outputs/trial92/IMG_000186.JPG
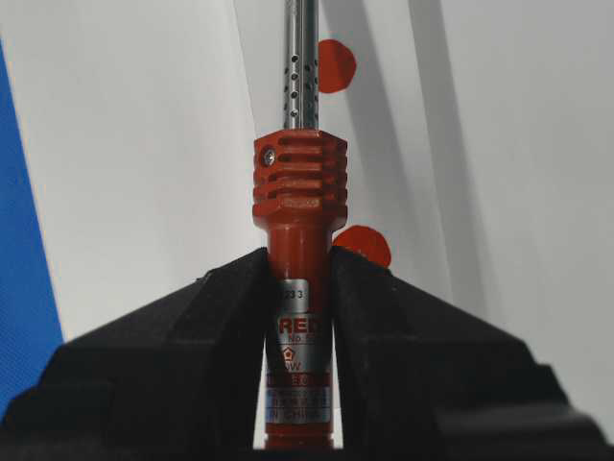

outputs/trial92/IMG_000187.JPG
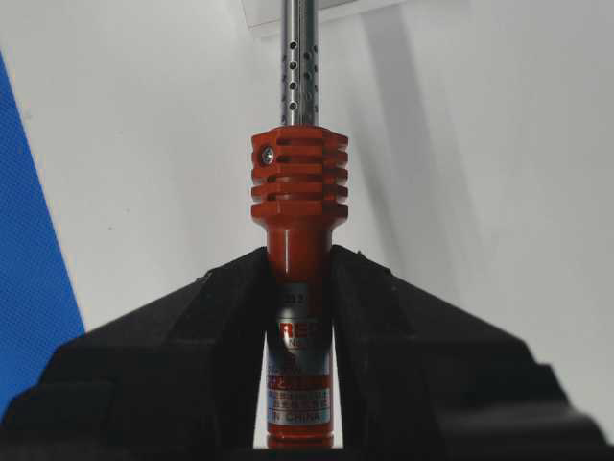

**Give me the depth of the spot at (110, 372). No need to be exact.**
Around 0.08 m.

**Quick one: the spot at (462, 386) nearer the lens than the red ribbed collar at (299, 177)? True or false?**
true

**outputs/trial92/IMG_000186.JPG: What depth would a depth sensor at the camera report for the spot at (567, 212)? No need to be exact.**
Approximately 0.22 m.

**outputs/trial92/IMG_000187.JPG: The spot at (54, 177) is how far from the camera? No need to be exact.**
That's 0.22 m.

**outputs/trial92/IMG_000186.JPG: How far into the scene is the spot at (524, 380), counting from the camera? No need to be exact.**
0.08 m or so.

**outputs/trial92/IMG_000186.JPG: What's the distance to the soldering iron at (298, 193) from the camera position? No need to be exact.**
About 0.15 m from the camera.

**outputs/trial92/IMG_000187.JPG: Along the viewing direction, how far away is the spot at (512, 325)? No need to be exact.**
Looks like 0.21 m.

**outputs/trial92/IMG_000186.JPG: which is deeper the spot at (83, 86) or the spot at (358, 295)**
The spot at (83, 86) is further away.

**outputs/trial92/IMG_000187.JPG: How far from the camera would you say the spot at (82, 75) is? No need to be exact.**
0.21 m, roughly.

